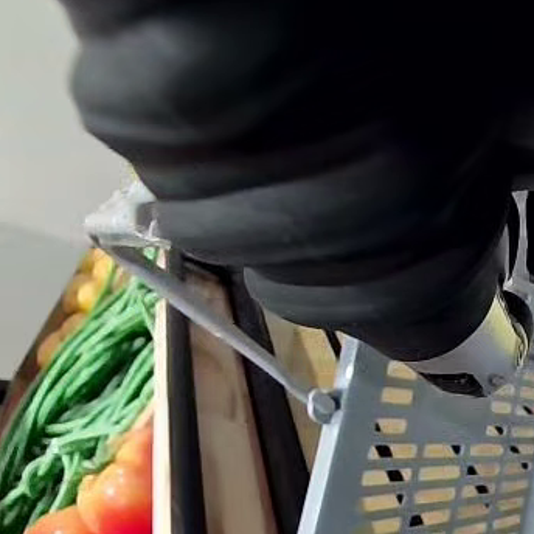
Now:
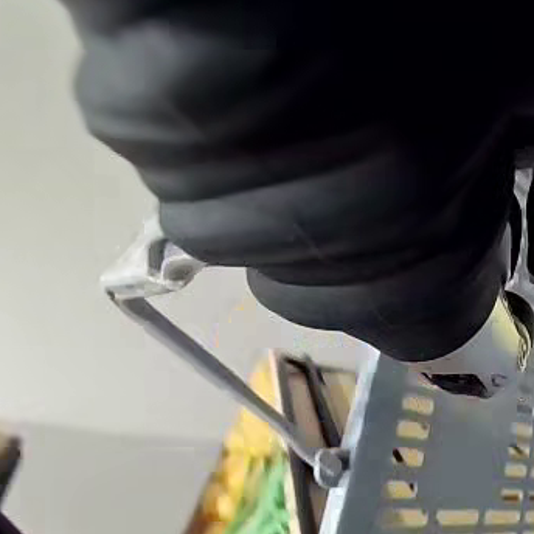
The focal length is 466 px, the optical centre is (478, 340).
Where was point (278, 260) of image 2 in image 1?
on the gripper
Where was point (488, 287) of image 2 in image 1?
on the gripper
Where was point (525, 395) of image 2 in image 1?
hidden
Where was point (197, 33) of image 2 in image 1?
on the gripper
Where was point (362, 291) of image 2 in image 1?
on the gripper
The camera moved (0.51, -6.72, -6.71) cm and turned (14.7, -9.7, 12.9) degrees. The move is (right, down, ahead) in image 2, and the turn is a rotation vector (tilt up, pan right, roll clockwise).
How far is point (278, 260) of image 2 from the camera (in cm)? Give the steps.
Same point in image 1: it moves with the camera, so can't triangulate
Depth ≈ 6.2 cm
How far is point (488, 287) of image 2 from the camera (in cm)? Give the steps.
Same point in image 1: it moves with the camera, so can't triangulate
Depth ≈ 8.0 cm
